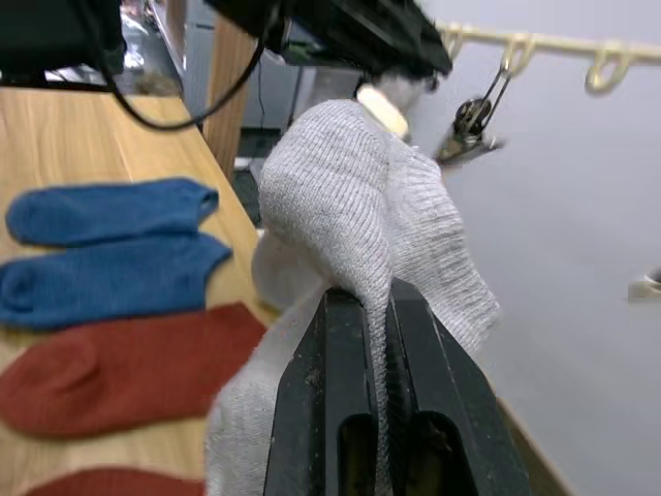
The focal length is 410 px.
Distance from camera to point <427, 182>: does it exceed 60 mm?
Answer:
yes
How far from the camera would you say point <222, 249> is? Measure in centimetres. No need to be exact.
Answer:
38 cm
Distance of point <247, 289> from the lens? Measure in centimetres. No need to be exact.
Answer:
35 cm
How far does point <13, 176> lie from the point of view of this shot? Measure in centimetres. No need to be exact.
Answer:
39 cm
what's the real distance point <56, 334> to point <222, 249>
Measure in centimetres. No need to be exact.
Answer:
15 cm
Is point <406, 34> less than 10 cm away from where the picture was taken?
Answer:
no
